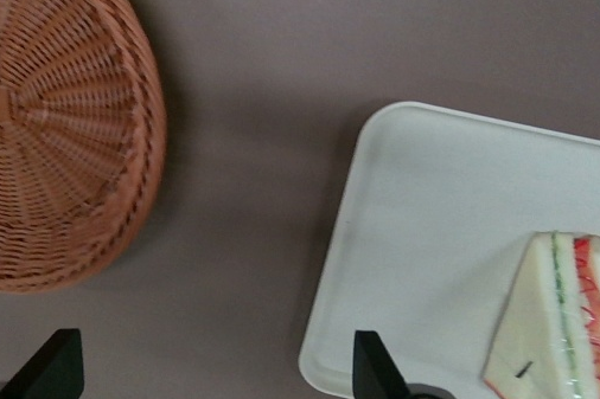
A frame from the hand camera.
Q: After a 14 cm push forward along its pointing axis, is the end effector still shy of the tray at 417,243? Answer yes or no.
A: Yes.
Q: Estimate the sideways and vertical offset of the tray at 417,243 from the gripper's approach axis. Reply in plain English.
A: The gripper should go 14.1 cm right and 2.4 cm down.
